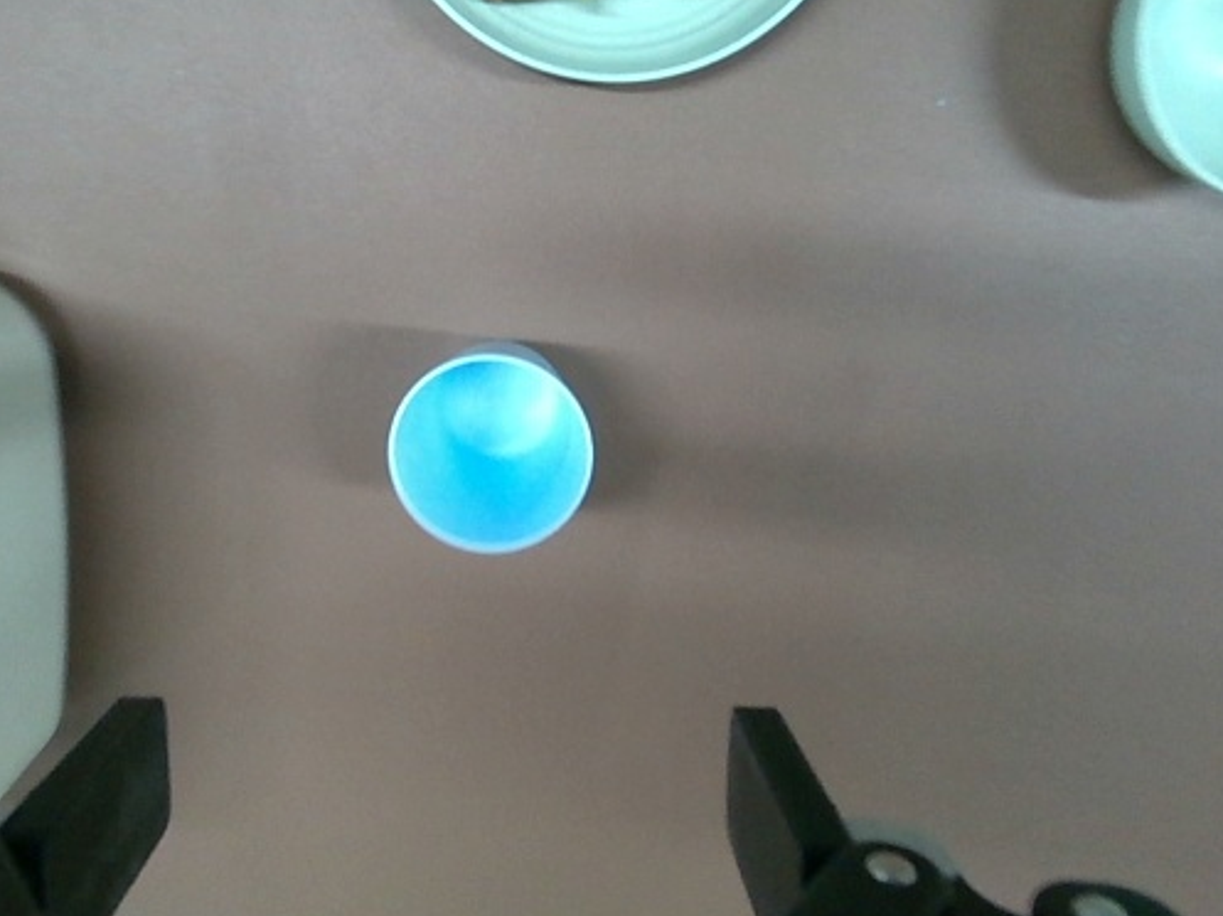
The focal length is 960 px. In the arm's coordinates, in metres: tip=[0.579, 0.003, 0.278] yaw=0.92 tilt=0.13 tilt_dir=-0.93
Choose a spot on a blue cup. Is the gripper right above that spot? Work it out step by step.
Blue cup: pixel (488, 441)
Going straight down, the gripper lands at: (507, 408)
Offset right in the image ≈ -0.009 m
Offset up in the image ≈ -0.016 m
Image right, in the arm's axes = (cos(yaw), sin(yaw)) = (cos(0.92), sin(0.92)) = (0.606, 0.796)
Image up, in the arm's axes = (-sin(yaw), cos(yaw)) = (-0.796, 0.606)
Move = offset right * image right + offset up * image up = -0.009 * (0.606, 0.796) + (-0.016) * (-0.796, 0.606) = (0.007, -0.017) m
Target = tip + move = (0.579, 0.003) + (0.007, -0.017) = (0.586, -0.014) m
Distance to move = sqrt(0.007^2 + (-0.017)^2) = 0.018 m
Lined up (within 0.02 m)? 0.018 < 0.02, so yes
